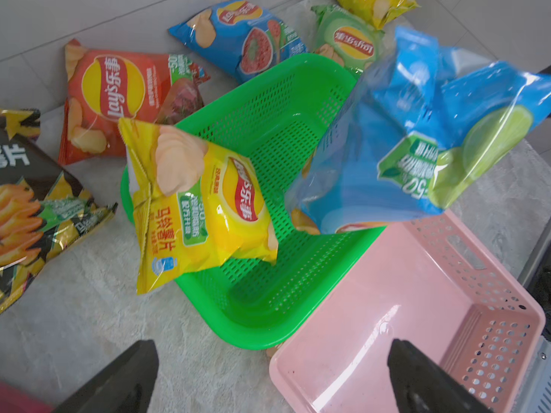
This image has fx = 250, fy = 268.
Measure the sideways offset of the black bag located at (2, 203) from the jaws. Round it. Write numbers in words.

twenty-nine centimetres left

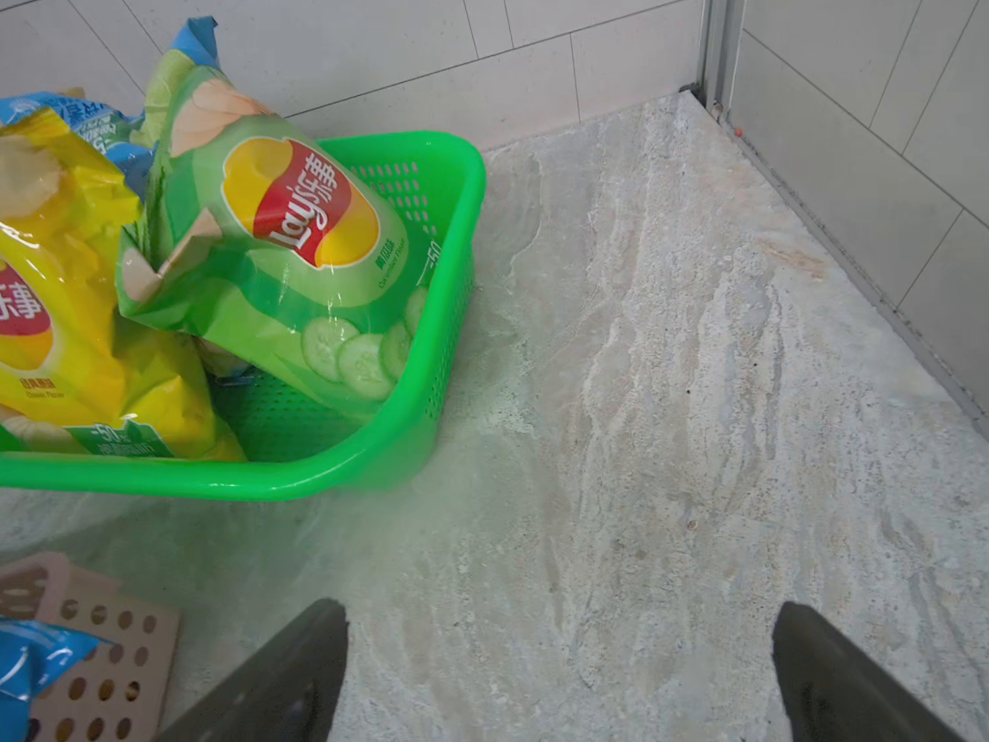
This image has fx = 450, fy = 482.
Measure the sideways offset of the green basket located at (451, 170) from the jaws. Round it. Write numbers in words.

nine centimetres left

